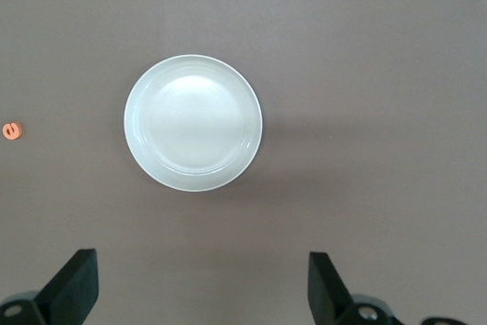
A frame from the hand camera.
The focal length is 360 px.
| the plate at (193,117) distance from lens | 0.532 m. |
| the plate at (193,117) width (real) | 0.197 m. |
